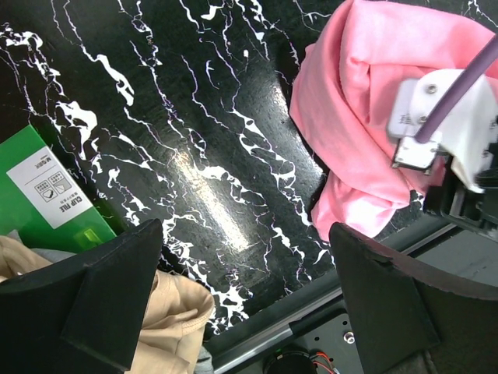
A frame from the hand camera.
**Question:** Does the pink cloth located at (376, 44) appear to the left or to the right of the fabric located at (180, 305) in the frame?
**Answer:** right

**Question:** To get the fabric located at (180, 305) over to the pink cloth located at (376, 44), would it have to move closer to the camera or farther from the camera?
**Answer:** closer

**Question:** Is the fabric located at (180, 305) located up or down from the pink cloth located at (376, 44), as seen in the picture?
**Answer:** down

